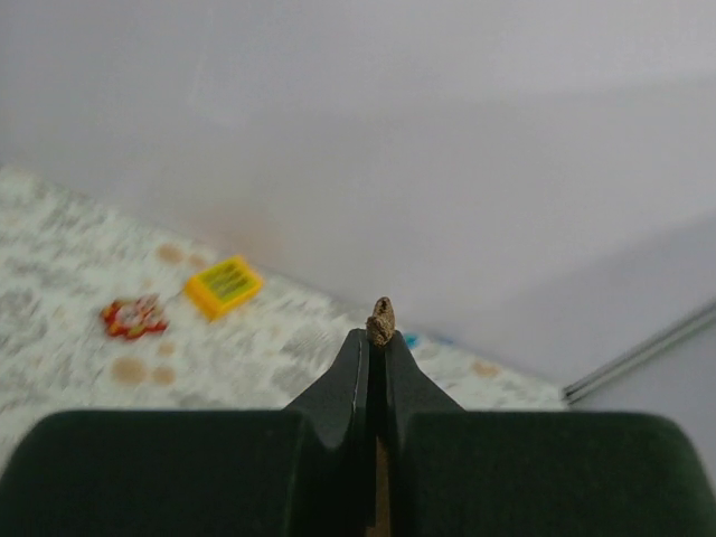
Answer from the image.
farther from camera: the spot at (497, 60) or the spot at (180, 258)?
The spot at (180, 258).
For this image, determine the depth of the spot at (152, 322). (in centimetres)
63.0 cm.
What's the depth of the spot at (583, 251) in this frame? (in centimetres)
77.5 cm.
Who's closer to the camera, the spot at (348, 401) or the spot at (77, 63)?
The spot at (348, 401).
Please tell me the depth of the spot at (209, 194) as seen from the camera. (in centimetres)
70.1 cm.
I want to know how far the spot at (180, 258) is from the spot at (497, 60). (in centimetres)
52.0 cm.
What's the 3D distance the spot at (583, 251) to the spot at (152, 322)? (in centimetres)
66.0 cm.
